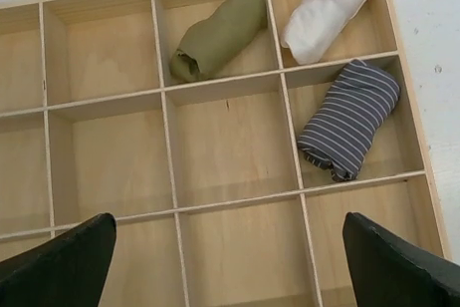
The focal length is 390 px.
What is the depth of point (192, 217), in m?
0.370
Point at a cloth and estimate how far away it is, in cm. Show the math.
Location: (337, 139)
Edges: (323, 102), (374, 135)
Span in the image = sqrt((374 - 323)^2 + (135 - 102)^2) = 61 px
True span: about 5.4 cm
Depth = focal length * true span / span in the image = 390 * 5.4 / 61 = 34.5 cm
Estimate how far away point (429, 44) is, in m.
0.399
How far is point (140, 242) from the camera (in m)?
0.367
